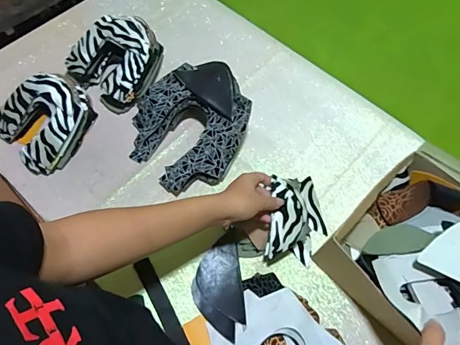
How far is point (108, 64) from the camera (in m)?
0.693
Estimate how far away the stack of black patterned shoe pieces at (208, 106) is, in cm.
65.7
